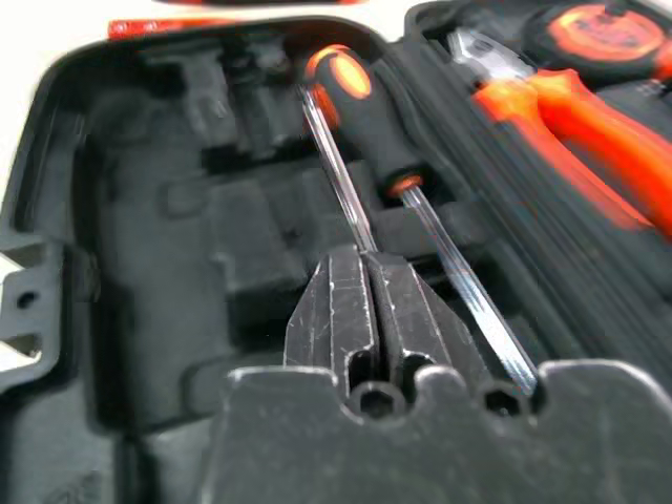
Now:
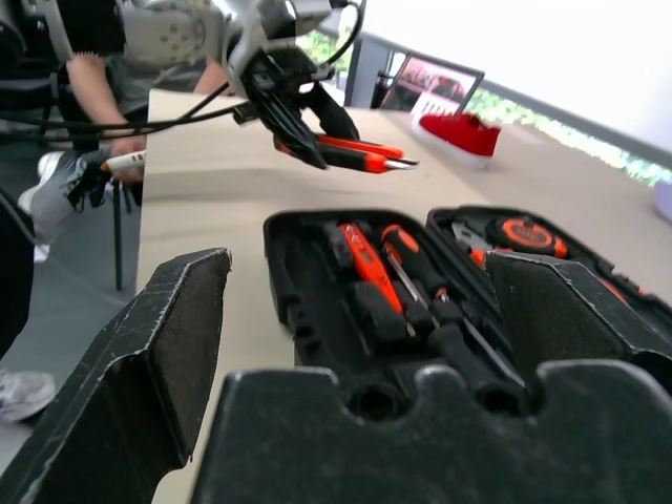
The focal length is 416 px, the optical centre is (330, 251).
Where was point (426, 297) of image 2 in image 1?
[372, 200]
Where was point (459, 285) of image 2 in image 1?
[449, 164]
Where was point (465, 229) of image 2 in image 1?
[481, 38]
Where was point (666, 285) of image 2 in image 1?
out of view
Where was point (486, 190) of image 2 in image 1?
out of view
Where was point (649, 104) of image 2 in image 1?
out of view
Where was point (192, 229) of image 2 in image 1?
out of view
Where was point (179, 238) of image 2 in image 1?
out of view
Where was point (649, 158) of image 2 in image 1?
out of view
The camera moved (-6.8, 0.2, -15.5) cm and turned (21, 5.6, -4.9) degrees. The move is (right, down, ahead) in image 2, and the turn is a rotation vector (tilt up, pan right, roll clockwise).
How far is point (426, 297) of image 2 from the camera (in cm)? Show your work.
Same point in image 1: (372, 200)
Lens distortion: small
Corrected for the turn = (372, 200) rotated by (-21, -5.6, 4.9) degrees = (329, 357)
Shift in x = 329 - 426 = -97 px
Pixels from centre = 329 - 330 = -1 px
Depth = (focal length * move right - pixels from centre * move ahead) / shift = (416 * (-6.8) - (-1) * (-15.5)) / (-97) = (-2828.8 - 15.5) / (-97) = -2844.3 / (-97) = 29.3 cm
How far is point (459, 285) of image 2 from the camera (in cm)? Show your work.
Same point in image 1: (449, 164)
Lens distortion: small
Corrected for the turn = (449, 164) rotated by (-21, -5.6, 4.9) degrees = (406, 327)
Shift in x = 406 - 459 = -53 px
Pixels from centre = 406 - 330 = 76 px
Depth = (focal length * move right - pixels from centre * move ahead) / shift = (416 * (-6.8) - 76 * (-15.5)) / (-53) = (-2828.8 - (-1178)) / (-53) = -1650.8 / (-53) = 31.1 cm
